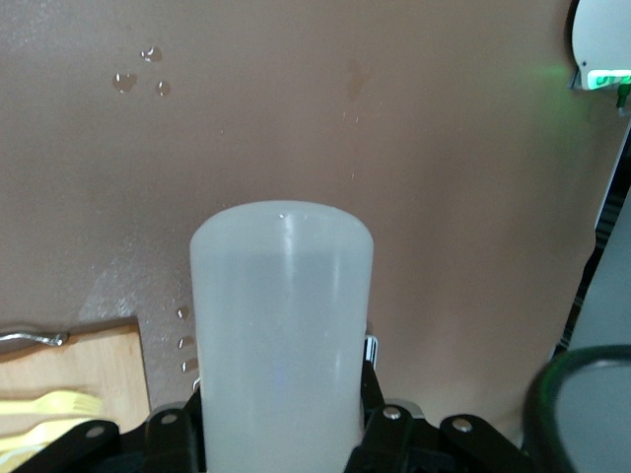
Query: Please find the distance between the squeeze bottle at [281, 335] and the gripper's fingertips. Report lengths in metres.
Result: 0.056 metres
